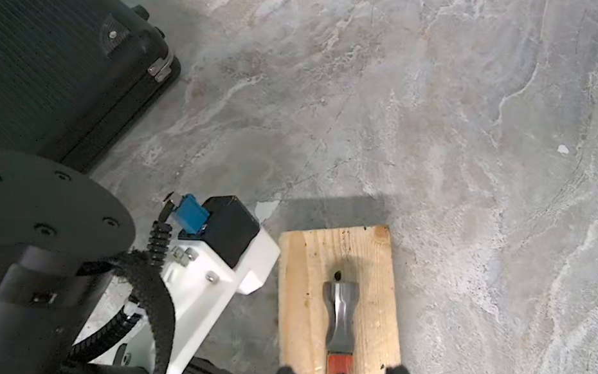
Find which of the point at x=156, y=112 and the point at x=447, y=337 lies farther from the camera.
point at x=156, y=112
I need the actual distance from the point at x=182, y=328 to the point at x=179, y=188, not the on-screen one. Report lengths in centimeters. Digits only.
16.6
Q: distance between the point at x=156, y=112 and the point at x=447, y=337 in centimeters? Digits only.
29.2
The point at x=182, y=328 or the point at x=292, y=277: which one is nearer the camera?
point at x=182, y=328
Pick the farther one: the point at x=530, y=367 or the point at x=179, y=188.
point at x=179, y=188
